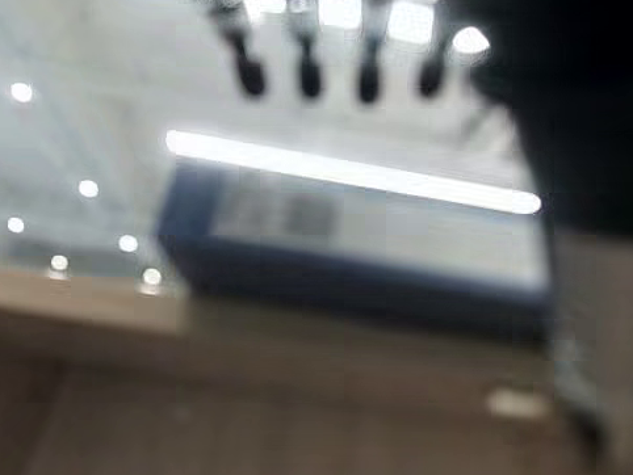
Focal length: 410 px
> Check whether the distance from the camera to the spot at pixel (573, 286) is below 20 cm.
Yes
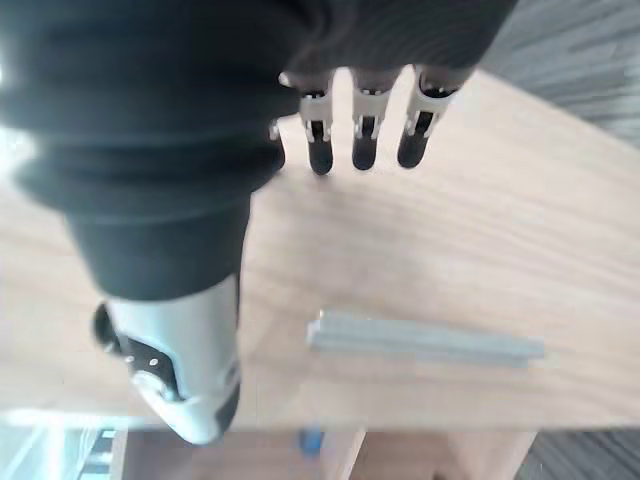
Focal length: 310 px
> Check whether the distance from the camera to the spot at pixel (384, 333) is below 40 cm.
Yes
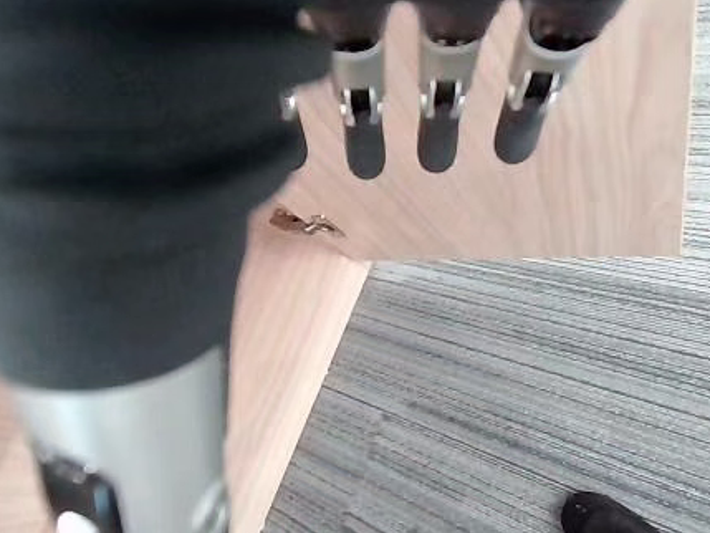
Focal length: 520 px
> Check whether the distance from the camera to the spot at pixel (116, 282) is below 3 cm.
No
